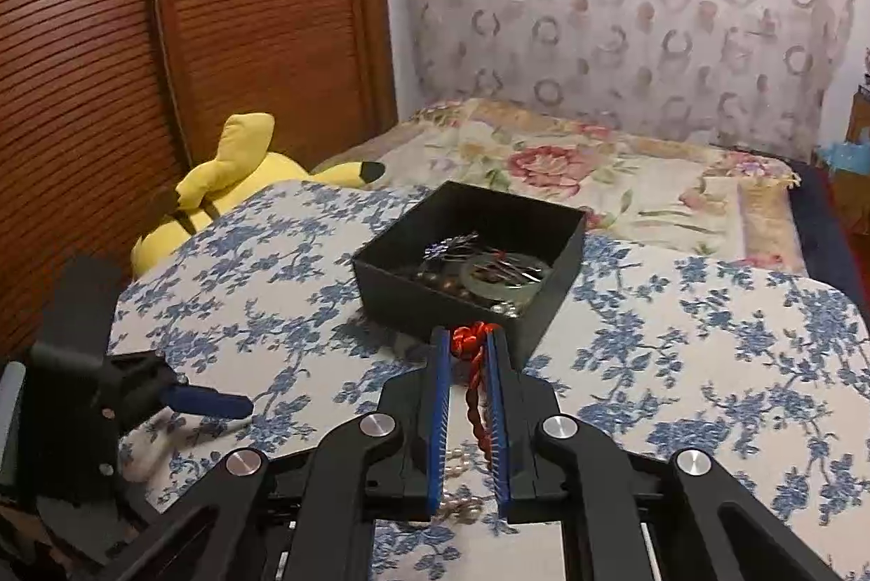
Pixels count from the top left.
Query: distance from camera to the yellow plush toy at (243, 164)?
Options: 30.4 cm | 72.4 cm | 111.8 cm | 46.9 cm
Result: 72.4 cm
